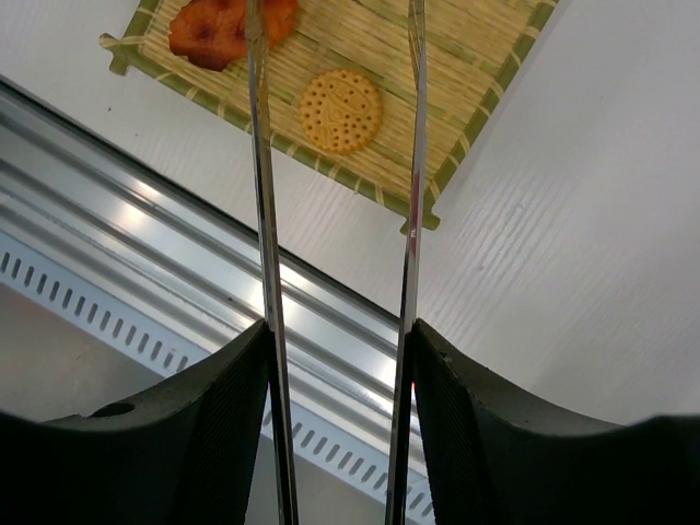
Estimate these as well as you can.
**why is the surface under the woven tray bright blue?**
it isn't blue, it's white

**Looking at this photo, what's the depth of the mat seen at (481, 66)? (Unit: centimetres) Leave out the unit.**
24.2

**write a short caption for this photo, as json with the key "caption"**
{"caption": "a gripper over a woven tray holding a biscuit and an orange-red piece"}

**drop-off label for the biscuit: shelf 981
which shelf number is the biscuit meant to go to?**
shelf 981

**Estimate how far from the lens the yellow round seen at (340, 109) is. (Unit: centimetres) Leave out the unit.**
24.7

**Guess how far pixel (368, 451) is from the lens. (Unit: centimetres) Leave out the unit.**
31.9

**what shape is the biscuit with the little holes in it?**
round

